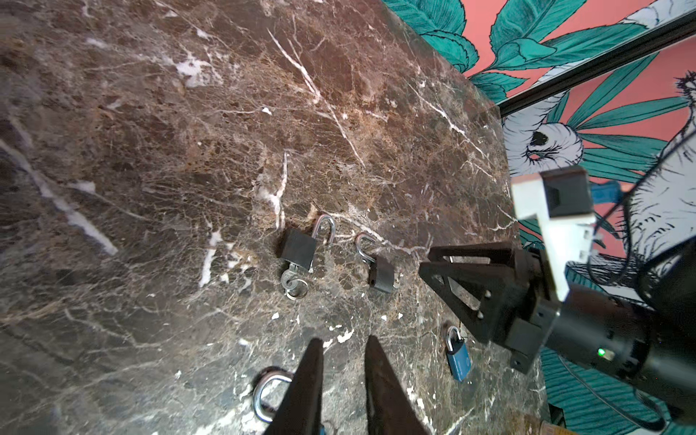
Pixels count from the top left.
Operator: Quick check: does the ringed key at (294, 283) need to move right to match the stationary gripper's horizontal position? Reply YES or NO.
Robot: YES
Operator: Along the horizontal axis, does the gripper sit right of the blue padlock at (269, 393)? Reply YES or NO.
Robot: YES
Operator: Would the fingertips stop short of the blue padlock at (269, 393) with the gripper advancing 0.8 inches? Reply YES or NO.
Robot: YES
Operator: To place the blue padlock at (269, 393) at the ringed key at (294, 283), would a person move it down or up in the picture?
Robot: up
